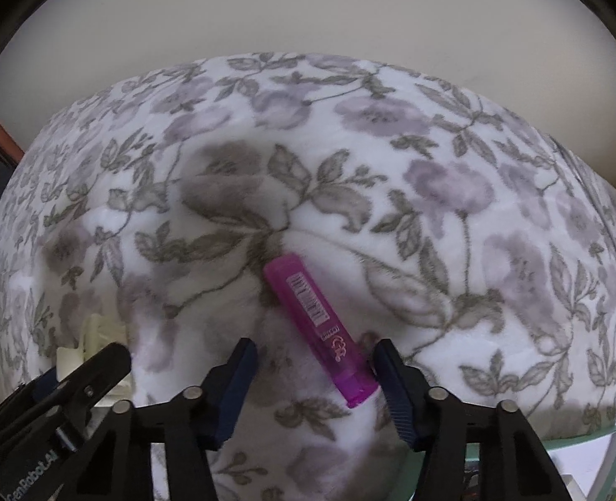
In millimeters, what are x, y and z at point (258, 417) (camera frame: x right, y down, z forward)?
(-25, 83, 107)

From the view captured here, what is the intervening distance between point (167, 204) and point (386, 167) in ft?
0.48

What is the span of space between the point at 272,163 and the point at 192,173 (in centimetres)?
5.9

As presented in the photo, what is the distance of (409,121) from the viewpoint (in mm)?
175

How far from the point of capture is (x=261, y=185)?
15.0cm

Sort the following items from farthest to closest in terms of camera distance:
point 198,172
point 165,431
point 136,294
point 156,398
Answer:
point 198,172, point 136,294, point 156,398, point 165,431

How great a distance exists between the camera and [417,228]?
13.9 cm

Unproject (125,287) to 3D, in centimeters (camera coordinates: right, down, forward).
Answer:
(-12.2, 2.1, 13.8)

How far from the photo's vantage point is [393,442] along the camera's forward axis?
9.7 centimetres

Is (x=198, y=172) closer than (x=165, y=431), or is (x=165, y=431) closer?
(x=165, y=431)

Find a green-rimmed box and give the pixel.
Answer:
[590,438]

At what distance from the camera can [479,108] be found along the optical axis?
0.19 m

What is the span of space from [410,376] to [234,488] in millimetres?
116

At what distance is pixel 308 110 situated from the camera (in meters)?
0.18

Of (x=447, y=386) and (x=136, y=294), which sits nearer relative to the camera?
(x=447, y=386)

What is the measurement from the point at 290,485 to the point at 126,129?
0.34 meters

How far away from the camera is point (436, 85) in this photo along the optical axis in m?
0.20

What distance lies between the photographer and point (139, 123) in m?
0.21

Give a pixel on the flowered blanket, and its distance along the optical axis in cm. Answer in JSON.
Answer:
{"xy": [432, 157], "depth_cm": 15.9}
